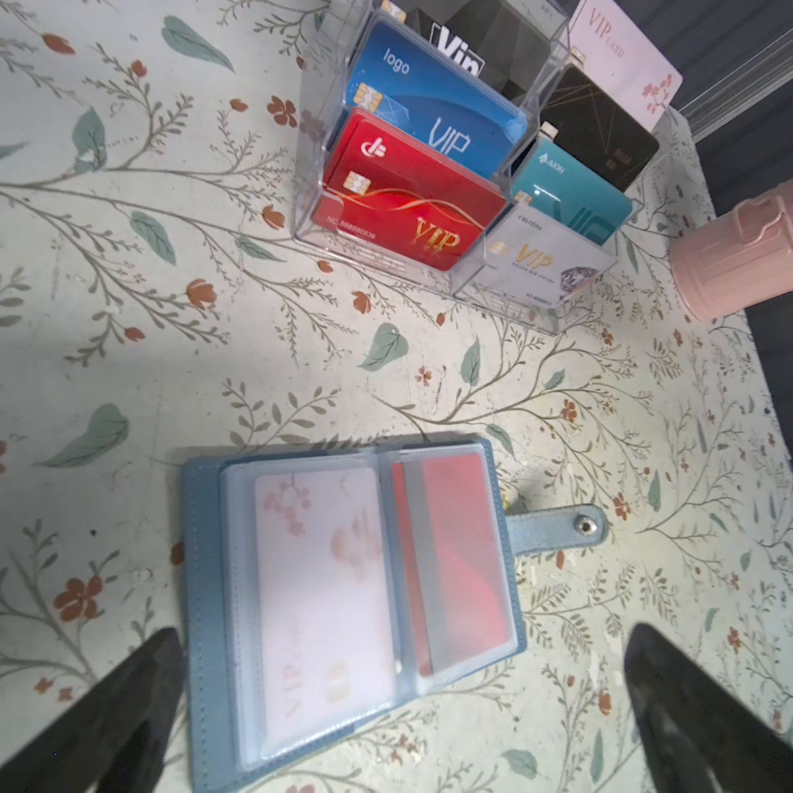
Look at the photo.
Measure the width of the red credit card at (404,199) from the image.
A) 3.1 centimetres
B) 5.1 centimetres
B)
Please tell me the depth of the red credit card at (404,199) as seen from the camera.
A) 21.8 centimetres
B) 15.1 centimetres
A)
